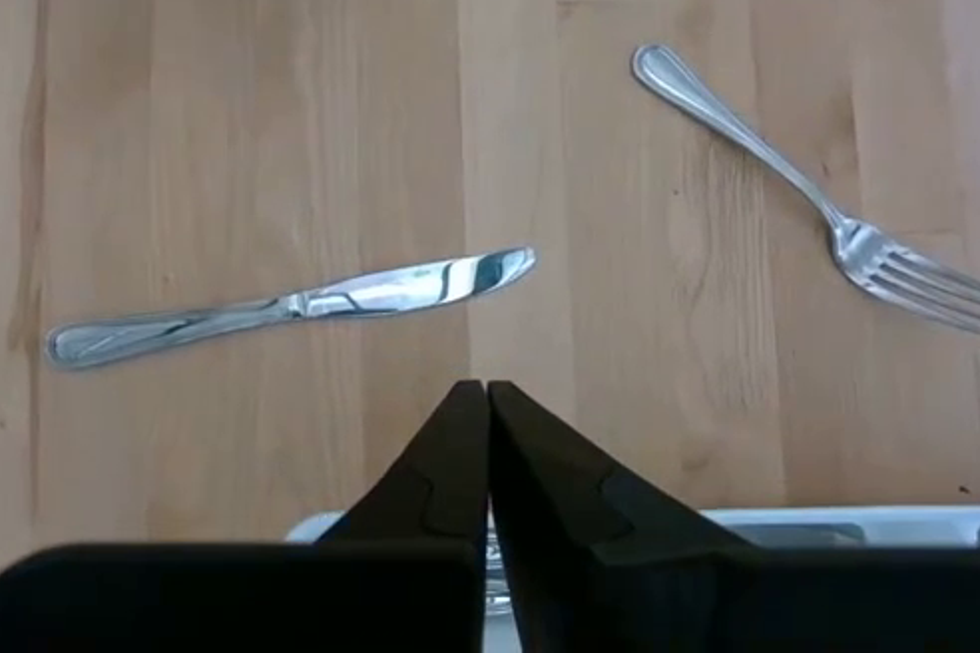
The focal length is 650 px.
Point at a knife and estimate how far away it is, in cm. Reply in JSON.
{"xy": [425, 285], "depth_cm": 28.6}
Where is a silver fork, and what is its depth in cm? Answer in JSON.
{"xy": [885, 267], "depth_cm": 29.5}
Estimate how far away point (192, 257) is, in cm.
28.3
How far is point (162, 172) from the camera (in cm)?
28.6
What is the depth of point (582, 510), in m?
0.065
